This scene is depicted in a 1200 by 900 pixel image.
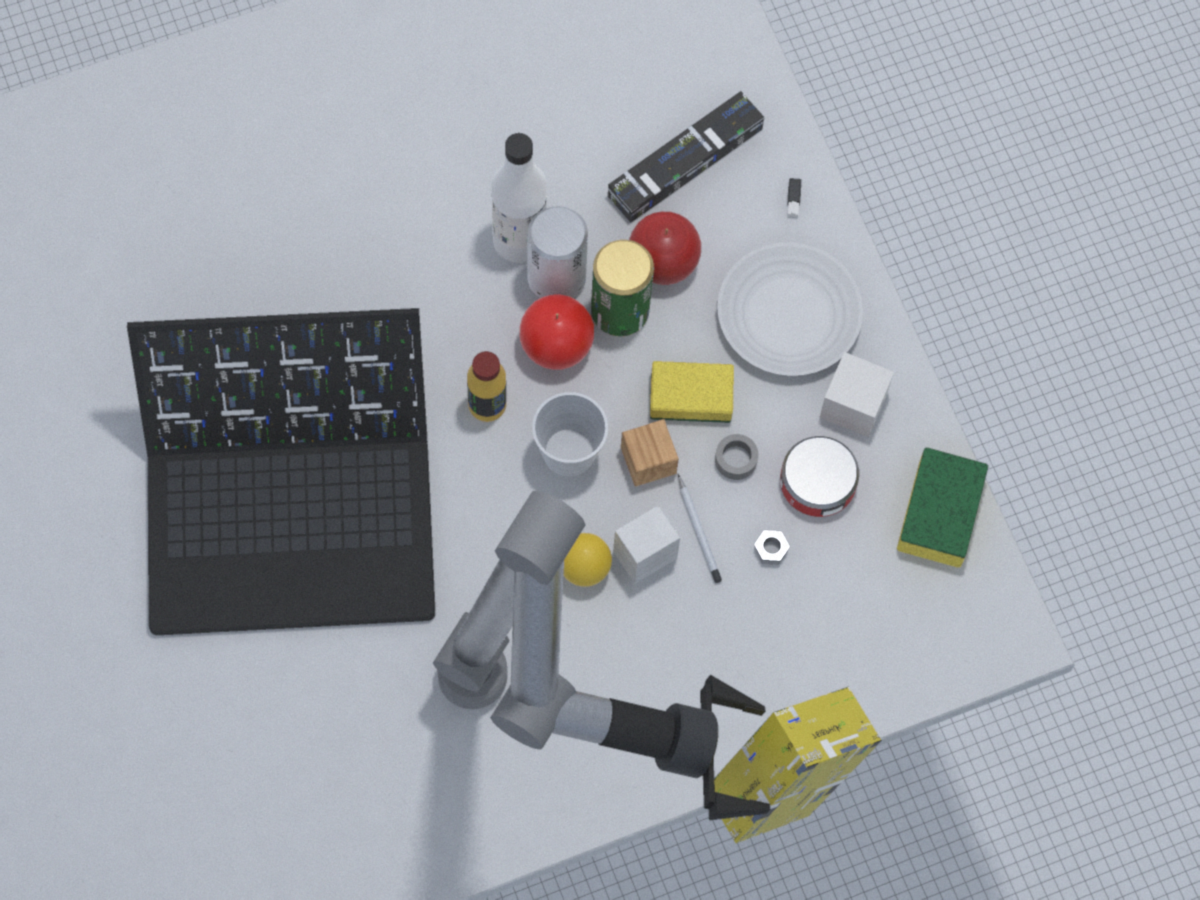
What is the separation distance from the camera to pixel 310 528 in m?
3.07

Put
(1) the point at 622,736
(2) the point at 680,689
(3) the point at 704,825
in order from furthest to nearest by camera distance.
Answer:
(3) the point at 704,825
(2) the point at 680,689
(1) the point at 622,736

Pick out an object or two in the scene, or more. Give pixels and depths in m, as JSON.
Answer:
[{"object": "laptop", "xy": [285, 471], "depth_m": 3.095}]

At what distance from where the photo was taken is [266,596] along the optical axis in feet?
9.98

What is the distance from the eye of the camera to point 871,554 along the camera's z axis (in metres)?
3.09

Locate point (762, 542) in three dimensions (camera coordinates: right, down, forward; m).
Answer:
(0.176, 0.100, 3.074)

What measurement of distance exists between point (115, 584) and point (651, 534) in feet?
1.91

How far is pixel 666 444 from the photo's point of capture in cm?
307.8

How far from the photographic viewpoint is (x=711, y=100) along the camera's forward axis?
3.29 m

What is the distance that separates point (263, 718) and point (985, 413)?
4.383ft

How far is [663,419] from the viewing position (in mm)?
3090

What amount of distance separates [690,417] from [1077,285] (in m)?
1.07

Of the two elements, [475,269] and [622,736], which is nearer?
[622,736]

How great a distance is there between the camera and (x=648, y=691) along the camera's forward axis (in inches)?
119.22

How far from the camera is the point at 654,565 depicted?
3.05 metres

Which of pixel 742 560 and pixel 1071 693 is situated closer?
pixel 742 560

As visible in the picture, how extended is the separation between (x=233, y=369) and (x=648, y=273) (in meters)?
0.46

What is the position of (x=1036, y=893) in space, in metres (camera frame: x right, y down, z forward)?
(0.570, 0.579, 3.699)
